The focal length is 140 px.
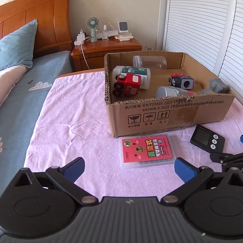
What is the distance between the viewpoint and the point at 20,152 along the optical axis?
0.32m

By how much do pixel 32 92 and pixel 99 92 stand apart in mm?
398

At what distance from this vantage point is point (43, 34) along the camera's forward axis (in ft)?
2.57

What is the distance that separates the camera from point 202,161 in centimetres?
20.2

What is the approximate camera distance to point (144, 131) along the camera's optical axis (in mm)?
241

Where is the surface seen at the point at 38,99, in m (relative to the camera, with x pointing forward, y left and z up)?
(0.492, 0.341, 0.089)

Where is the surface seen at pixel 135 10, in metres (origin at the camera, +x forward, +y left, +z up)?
(0.937, -0.103, 0.984)

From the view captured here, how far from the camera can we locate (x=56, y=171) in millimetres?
86

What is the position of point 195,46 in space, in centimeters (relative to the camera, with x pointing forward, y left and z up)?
(73.9, -48.2, 51.1)

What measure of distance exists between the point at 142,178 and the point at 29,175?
0.523 feet

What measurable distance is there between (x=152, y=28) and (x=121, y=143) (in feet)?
4.24

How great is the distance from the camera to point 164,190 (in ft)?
0.58

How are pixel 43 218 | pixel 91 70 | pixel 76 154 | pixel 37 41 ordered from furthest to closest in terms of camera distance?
pixel 37 41
pixel 91 70
pixel 76 154
pixel 43 218

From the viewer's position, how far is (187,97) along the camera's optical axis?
0.20 metres

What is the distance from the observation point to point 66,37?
0.85m

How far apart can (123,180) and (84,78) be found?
1.039 ft

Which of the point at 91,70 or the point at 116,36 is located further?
the point at 116,36

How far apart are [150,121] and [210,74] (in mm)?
210

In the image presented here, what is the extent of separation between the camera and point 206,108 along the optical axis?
21.9 cm

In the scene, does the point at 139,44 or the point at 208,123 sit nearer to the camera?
the point at 208,123

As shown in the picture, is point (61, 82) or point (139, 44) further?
point (139, 44)

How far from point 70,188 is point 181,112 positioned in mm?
204

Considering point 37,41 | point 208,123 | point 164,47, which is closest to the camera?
point 208,123
